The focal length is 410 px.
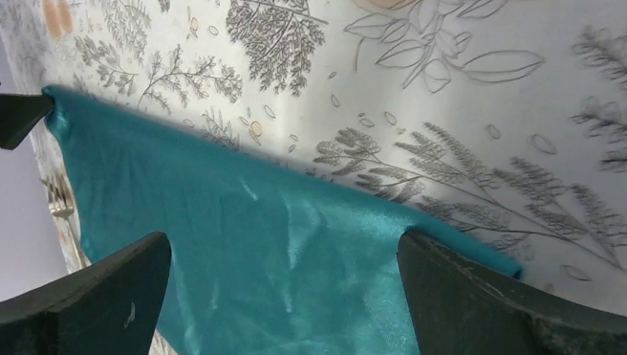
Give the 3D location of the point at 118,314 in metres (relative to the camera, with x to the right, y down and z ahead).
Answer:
(-0.048, 0.034, 0.099)

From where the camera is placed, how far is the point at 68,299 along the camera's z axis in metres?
0.08

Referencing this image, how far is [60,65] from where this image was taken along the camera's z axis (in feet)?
1.25

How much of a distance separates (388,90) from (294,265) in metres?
0.10

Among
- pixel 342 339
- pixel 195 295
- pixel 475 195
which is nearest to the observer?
pixel 475 195

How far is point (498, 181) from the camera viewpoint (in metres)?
0.12

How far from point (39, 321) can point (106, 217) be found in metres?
0.39

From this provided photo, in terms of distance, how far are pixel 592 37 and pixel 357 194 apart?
8.8 centimetres

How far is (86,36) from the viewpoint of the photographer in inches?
12.32

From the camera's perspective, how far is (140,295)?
0.11m

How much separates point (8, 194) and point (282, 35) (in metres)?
0.69

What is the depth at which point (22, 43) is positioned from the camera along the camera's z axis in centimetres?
46.2

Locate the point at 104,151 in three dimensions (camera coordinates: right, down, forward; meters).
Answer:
(-0.187, -0.023, 0.358)

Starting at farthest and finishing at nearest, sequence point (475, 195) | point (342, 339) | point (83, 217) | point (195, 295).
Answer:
point (83, 217) → point (195, 295) → point (342, 339) → point (475, 195)

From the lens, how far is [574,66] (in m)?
0.10

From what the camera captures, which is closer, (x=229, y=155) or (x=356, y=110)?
(x=356, y=110)

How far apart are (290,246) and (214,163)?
2.62 inches

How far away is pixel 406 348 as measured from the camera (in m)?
0.17

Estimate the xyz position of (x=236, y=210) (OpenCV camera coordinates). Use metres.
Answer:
(-0.043, 0.018, 0.229)

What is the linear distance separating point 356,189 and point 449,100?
5.2cm

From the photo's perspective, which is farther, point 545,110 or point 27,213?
point 27,213

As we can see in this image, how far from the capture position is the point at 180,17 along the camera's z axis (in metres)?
0.21

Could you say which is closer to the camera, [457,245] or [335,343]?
[457,245]
